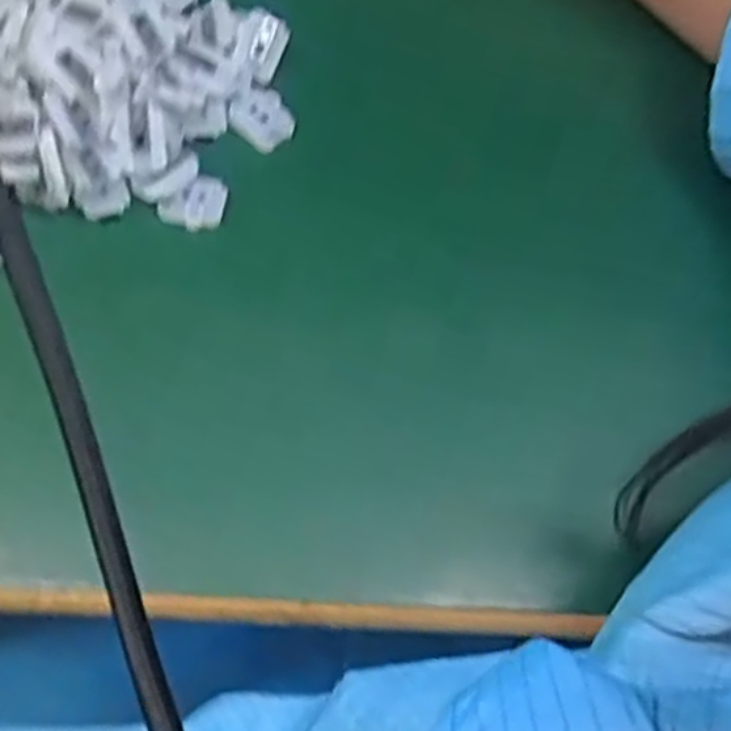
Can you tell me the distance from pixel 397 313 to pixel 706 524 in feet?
0.899

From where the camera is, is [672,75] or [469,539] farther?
[469,539]

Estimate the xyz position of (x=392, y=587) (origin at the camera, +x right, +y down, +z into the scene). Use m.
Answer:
(0.016, 0.138, 0.583)

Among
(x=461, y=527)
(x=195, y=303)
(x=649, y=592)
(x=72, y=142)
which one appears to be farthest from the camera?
(x=461, y=527)

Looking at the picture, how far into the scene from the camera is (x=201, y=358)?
52.7cm

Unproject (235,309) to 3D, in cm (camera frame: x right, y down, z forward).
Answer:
(-7.0, -2.9, 50.9)

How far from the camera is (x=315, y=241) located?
47.5cm

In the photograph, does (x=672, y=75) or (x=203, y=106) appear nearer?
(x=203, y=106)

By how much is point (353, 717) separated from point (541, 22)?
0.877ft

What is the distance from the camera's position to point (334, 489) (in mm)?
567

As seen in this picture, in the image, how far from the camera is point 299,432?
0.552m

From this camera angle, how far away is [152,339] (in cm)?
52.0

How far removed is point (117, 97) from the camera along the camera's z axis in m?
0.311

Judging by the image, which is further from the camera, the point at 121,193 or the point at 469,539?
the point at 469,539

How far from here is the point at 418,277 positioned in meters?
0.476

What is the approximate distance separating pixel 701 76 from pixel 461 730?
0.282 m

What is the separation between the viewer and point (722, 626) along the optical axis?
204 millimetres

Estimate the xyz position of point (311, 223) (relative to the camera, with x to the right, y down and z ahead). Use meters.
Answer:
(-0.027, -0.066, 0.466)

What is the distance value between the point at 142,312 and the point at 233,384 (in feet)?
0.217

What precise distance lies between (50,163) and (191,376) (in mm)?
238

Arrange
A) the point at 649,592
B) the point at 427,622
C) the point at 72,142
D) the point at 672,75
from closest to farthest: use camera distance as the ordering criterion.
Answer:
the point at 649,592 < the point at 427,622 < the point at 72,142 < the point at 672,75

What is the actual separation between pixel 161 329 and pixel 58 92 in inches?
8.52

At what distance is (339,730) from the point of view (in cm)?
28.9
